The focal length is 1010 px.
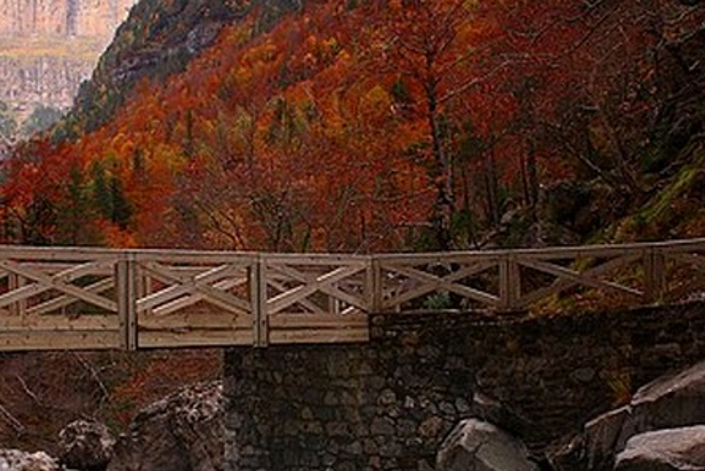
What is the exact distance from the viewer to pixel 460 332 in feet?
43.4

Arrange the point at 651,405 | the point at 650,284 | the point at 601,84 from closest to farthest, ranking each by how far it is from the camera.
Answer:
the point at 651,405
the point at 650,284
the point at 601,84

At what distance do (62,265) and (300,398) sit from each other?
12.1 ft

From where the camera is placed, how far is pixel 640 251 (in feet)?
43.0

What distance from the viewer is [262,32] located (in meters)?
78.7

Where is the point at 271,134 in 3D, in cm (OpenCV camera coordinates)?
(-258, -318, 3273)

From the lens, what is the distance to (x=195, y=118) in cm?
5579

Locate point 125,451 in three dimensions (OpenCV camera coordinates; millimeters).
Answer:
(-4285, 4081, 18812)

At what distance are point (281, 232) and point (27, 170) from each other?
23655 millimetres

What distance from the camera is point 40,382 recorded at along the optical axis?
95.9 ft

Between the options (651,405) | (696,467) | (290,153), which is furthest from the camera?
(290,153)

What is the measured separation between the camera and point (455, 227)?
23151 mm

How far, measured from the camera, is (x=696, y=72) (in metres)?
19.8

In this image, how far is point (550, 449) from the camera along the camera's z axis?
1157 centimetres

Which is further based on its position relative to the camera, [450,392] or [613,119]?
[613,119]

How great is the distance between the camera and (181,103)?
69.2 metres

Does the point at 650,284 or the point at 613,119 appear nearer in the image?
the point at 650,284

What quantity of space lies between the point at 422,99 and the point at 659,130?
15.5ft

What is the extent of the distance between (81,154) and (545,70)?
1753 inches

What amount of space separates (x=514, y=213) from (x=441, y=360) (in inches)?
364

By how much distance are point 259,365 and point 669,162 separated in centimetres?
900

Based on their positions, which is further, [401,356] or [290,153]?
[290,153]

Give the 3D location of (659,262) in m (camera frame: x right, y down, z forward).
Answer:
(3.95, 0.36, 13.03)
